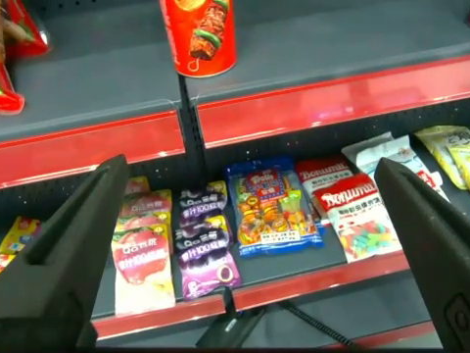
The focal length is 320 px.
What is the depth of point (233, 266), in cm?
60.2
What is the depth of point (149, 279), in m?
0.596
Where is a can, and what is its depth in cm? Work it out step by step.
Position in the image: (198, 19)
Opposite edges: (168, 39), (234, 34)
Size in pixels = sqrt((234 - 168)^2 + (39 - 34)^2) = 66 px
Real size: about 6.1 cm
Depth = focal length * real size / size in pixels = 320 * 6.1 / 66 = 29.6 cm
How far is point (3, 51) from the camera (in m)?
0.353
